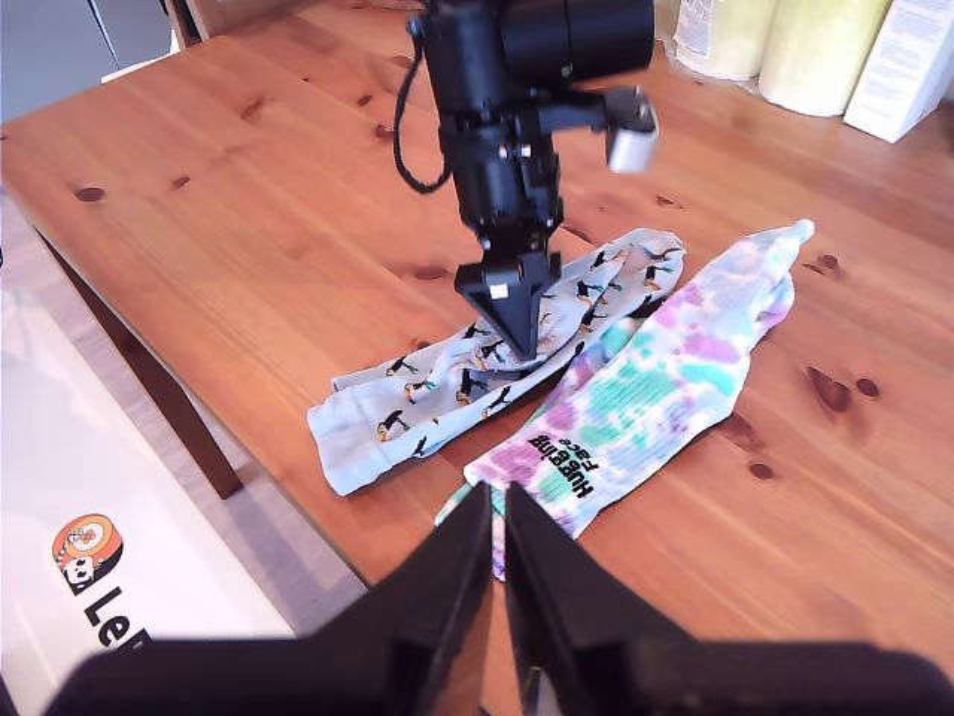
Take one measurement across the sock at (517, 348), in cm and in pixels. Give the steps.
Physical size ≈ 29.6 cm
Edges: (318, 448), (680, 268)
Size in the image = √((680 - 318)² + (448 - 268)²) = 404 px
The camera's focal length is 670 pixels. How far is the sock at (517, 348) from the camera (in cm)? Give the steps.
Depth = focal length × physical size / size in the image = 670 × 29.6 / 404 = 49.1 cm
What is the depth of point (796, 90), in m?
0.680
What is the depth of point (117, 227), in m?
0.613
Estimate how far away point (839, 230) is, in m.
0.573
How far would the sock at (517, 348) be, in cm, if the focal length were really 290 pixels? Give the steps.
Depth = focal length × physical size / size in the image = 290 × 29.6 / 404 = 21.2 cm
